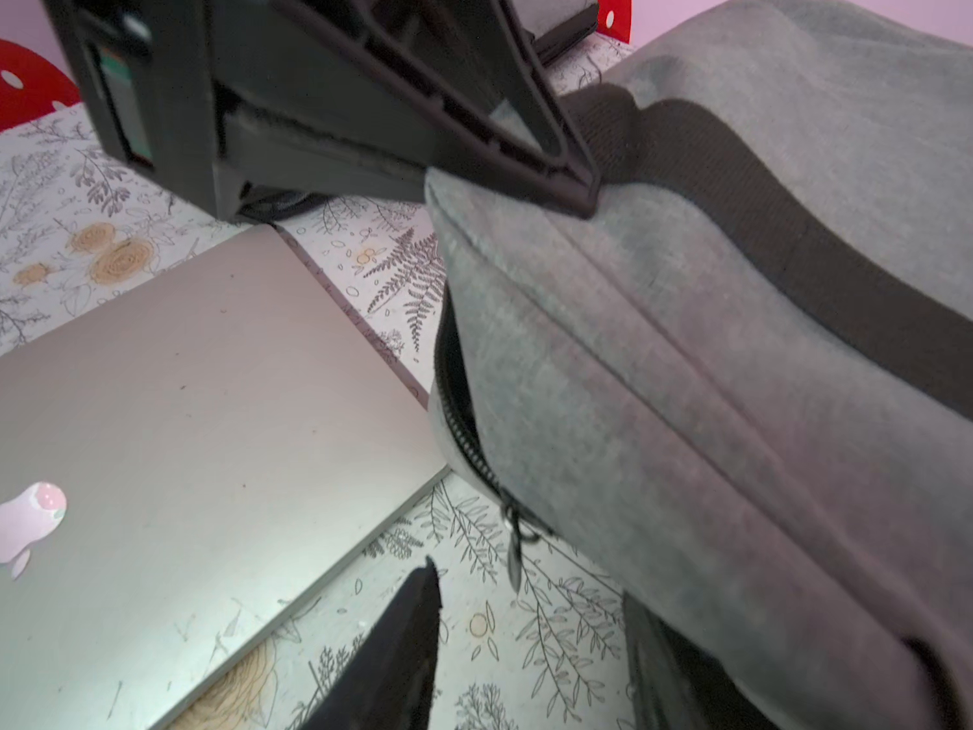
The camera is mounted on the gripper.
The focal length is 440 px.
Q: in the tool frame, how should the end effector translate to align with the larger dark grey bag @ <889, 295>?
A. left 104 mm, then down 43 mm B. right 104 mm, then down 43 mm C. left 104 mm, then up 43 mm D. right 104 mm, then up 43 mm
D
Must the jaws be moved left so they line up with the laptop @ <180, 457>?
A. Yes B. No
A
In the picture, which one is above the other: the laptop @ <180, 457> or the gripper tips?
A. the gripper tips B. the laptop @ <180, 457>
B
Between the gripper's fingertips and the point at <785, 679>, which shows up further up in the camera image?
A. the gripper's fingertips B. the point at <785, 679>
A
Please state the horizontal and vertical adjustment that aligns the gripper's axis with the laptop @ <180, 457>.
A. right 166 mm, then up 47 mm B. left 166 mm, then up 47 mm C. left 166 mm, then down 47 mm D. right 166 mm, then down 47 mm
C
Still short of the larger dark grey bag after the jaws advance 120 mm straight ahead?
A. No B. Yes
A
